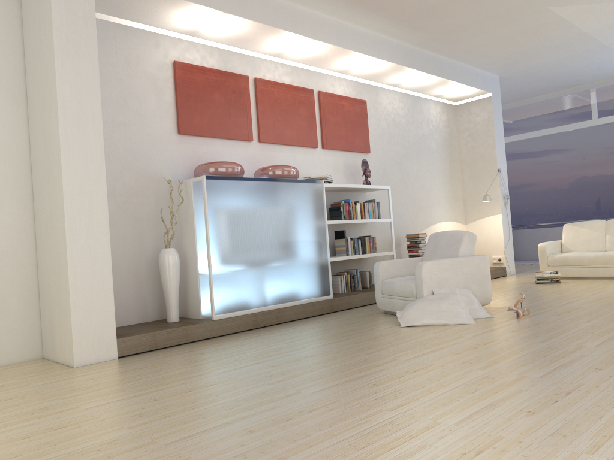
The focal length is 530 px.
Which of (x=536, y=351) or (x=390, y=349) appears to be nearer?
(x=536, y=351)

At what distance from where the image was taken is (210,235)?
5.13 m

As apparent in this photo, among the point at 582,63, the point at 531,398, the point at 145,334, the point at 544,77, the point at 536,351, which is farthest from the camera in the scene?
the point at 544,77

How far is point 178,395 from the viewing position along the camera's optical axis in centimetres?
314

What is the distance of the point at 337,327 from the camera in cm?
512

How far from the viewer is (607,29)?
25.1ft

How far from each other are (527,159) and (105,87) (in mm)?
13230

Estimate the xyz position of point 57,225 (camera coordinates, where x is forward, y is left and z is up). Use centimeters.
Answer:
(428, 201, 4)

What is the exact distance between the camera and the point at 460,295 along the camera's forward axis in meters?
5.08

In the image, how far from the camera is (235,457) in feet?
7.00

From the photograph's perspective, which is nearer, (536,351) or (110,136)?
(536,351)

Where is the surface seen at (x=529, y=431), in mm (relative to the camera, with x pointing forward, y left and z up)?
(2182, -914, -828)

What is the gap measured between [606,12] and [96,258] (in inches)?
276

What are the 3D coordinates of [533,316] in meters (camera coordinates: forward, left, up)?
(4.95, -2.11, -0.81)

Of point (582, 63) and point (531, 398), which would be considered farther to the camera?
point (582, 63)

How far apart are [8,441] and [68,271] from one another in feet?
5.97

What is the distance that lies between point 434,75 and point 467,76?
40.8 inches

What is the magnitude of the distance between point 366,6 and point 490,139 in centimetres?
414

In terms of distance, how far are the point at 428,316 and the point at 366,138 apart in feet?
12.2

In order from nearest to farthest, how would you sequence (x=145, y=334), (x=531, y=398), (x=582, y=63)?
(x=531, y=398) < (x=145, y=334) < (x=582, y=63)

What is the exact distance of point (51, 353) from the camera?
4491 millimetres

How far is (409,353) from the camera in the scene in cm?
378

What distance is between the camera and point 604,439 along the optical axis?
2.05 metres
